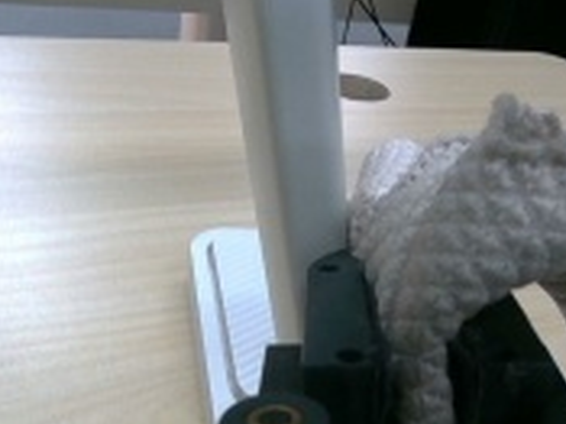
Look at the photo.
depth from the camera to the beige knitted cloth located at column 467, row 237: 8 centimetres
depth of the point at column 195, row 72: 47 centimetres
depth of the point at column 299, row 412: 7 centimetres
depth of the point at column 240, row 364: 20 centimetres
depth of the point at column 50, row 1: 159 centimetres
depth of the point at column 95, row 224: 30 centimetres
